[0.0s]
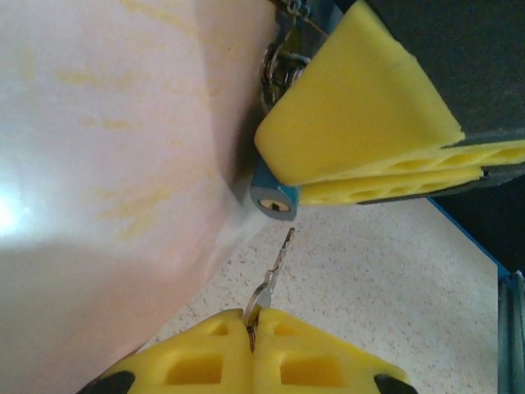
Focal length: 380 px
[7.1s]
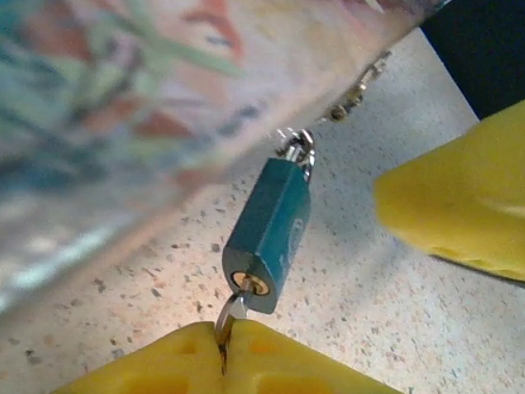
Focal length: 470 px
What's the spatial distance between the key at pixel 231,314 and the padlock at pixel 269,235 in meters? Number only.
0.017
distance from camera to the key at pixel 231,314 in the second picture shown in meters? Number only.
0.089
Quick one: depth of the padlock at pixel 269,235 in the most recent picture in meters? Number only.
0.089
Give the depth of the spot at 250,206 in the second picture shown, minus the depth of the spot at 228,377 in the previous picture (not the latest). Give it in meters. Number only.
0.030
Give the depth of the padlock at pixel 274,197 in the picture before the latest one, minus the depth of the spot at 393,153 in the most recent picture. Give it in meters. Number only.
-0.228
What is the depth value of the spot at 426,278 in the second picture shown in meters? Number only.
0.267
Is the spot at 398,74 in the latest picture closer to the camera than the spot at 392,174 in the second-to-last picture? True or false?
false
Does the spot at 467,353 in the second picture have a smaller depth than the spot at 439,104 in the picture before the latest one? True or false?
false
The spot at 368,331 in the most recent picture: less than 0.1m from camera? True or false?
false
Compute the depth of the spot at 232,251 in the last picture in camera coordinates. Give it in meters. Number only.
0.087
